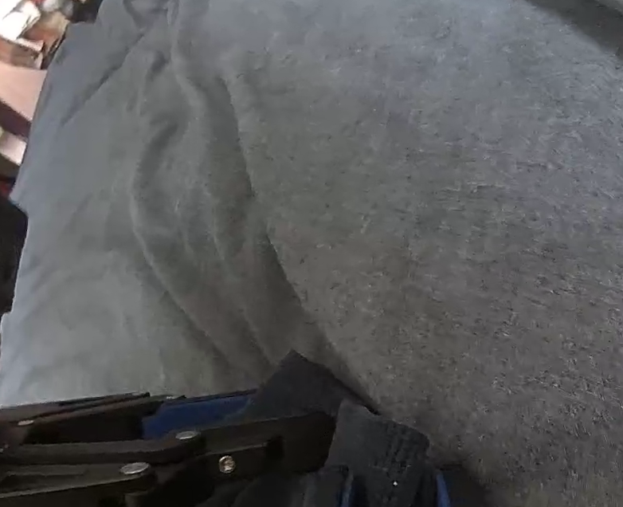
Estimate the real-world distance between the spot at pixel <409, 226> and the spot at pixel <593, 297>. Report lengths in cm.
approx. 5.5 cm
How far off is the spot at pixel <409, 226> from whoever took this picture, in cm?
approx. 13.2 cm
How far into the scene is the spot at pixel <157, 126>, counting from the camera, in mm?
approx. 323 mm
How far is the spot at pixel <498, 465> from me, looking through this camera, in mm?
approx. 88 mm
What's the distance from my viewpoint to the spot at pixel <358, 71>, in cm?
approx. 18.0 cm
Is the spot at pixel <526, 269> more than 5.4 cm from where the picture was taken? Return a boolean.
true
